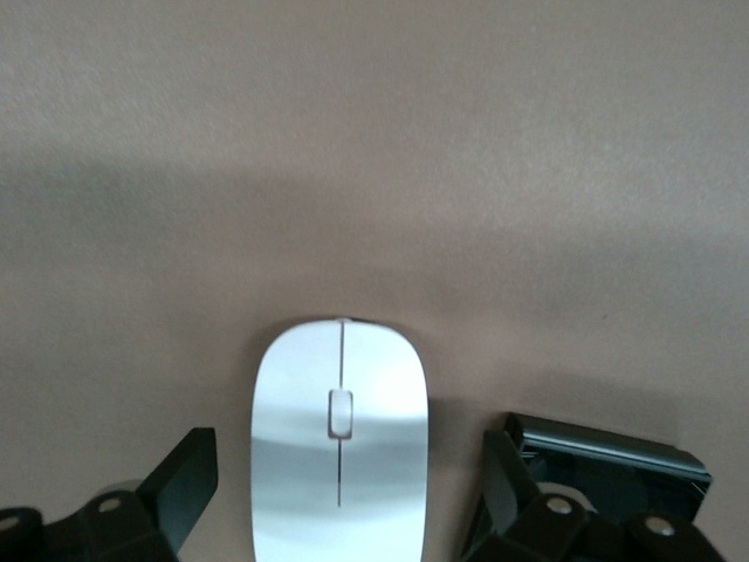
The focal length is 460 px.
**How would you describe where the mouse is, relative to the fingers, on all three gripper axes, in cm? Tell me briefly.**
I'd say 0.1 cm to the left, 2.2 cm up and 2.3 cm back.

